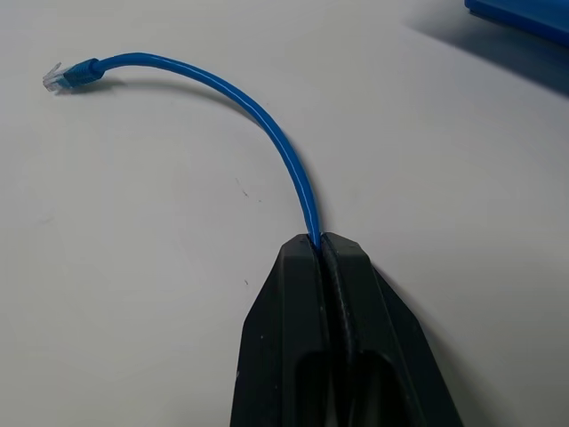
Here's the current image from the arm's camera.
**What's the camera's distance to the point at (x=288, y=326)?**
6.2 centimetres

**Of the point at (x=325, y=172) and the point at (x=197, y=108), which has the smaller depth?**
The point at (x=325, y=172)

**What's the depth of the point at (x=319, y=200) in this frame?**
10.8 centimetres

